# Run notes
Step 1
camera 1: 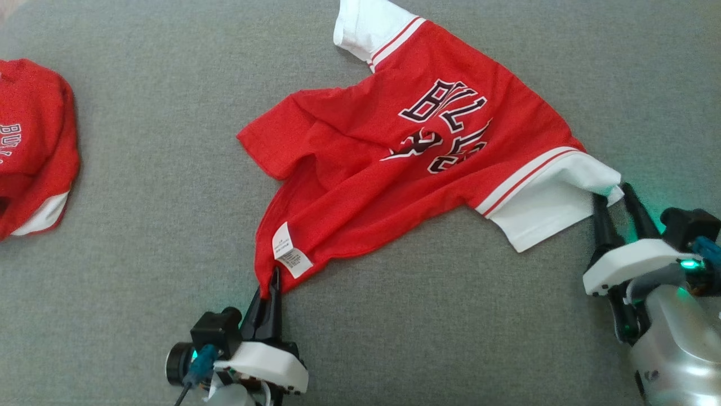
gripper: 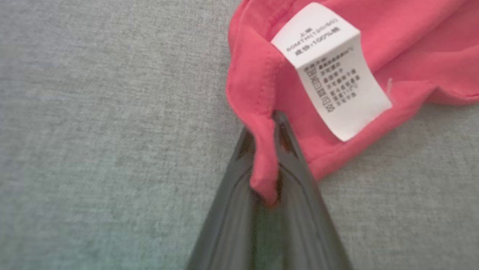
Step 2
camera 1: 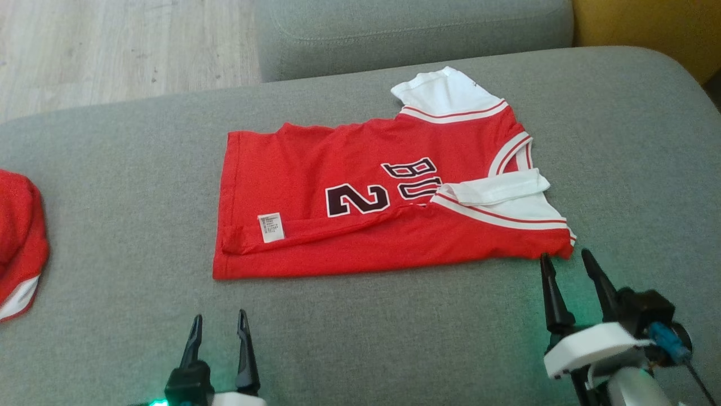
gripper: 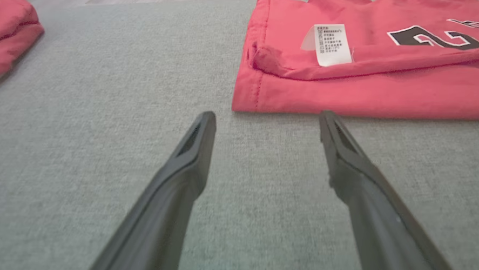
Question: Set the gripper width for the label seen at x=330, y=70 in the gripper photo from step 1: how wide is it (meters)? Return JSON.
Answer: {"estimate_m": 0.026}

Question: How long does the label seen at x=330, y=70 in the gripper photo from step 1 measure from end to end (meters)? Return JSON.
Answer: {"estimate_m": 0.054}

